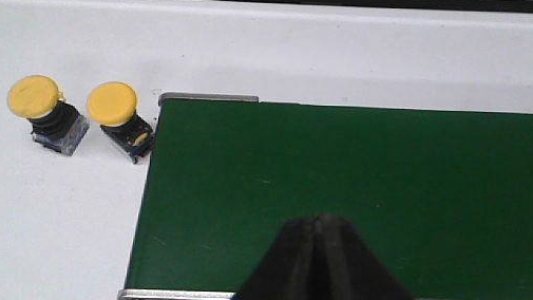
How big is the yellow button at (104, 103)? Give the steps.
True span ~ 3.6 cm
Edges: (87, 103), (135, 103)
Span in the image = 135 - 87 = 48 px
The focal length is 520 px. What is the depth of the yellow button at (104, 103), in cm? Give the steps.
Depth = focal length * true span / span in the image = 520 * 3.6 / 48 = 39.0 cm
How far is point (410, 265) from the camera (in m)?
0.35
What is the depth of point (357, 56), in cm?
52.0
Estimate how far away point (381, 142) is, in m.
0.40
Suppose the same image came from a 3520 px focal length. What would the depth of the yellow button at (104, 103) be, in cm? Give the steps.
Depth = focal length * true span / span in the image = 3520 * 3.6 / 48 = 264.0 cm
